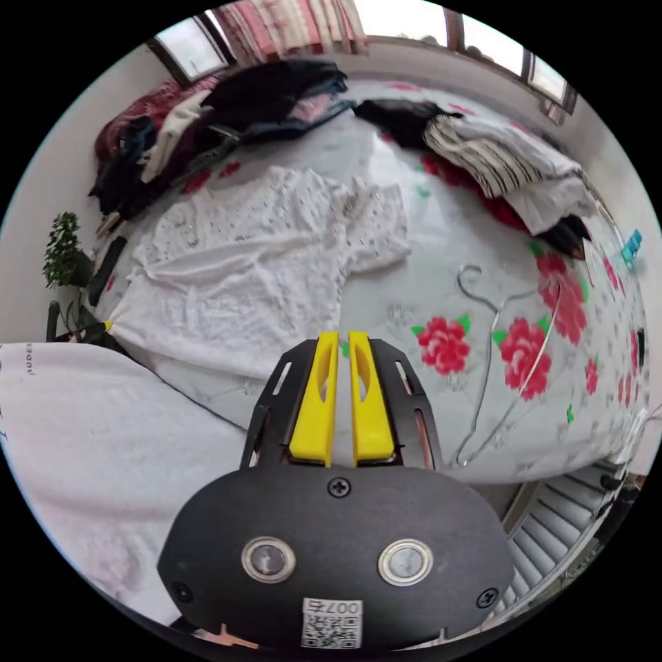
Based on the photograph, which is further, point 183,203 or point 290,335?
point 183,203

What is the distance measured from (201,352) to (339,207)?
358 mm

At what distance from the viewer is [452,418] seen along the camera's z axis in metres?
0.226

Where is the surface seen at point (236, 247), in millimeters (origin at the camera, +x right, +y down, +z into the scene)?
(-184, -172, 320)

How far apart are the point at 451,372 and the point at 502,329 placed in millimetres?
120

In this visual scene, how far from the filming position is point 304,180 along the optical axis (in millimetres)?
333

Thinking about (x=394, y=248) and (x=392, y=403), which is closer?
(x=392, y=403)

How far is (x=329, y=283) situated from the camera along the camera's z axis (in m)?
0.285

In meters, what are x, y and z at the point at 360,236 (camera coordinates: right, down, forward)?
(0.047, -0.166, 0.290)

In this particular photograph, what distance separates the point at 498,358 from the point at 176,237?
2.470 feet

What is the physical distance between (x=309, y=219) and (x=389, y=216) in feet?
0.462

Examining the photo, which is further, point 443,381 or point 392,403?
point 443,381

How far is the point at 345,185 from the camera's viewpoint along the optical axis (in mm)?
317

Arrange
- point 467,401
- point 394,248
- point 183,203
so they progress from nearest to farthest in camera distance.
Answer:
point 467,401, point 394,248, point 183,203

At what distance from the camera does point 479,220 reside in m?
0.268

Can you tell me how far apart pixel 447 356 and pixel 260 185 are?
0.520 meters

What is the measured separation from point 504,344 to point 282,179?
545 millimetres

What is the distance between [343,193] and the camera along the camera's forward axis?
0.311 meters

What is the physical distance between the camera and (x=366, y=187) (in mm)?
309

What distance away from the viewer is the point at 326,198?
0.314 meters

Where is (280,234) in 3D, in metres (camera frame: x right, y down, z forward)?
(-0.094, -0.186, 0.312)

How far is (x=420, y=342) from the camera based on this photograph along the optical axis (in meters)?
0.253

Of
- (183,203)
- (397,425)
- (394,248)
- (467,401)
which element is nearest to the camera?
(397,425)
